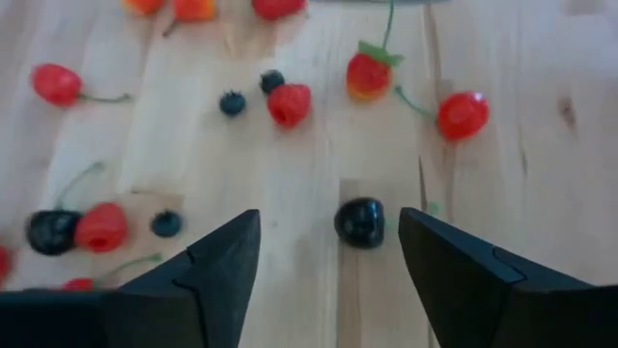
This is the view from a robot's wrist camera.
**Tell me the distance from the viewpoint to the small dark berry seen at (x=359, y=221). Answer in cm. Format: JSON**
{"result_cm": 14.9}

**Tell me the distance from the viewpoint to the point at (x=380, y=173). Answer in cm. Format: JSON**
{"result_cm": 17.3}

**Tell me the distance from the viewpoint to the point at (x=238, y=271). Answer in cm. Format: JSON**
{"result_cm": 8.2}

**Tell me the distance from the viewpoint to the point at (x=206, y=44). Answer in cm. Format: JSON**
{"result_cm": 20.8}

